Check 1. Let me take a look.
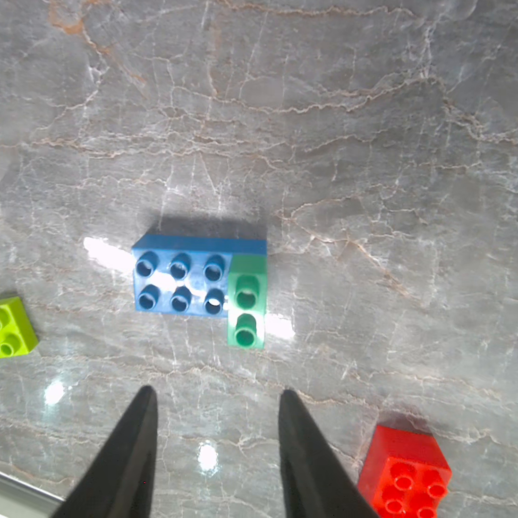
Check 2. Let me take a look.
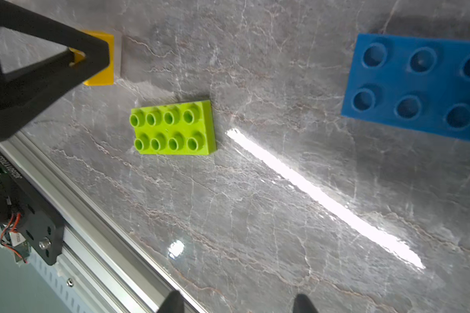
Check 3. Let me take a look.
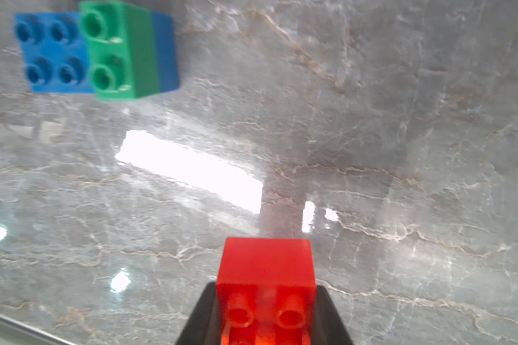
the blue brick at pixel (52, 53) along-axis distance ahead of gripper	2.3 inches
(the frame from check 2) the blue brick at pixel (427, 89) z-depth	4.0 inches
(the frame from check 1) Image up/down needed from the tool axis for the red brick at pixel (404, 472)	down
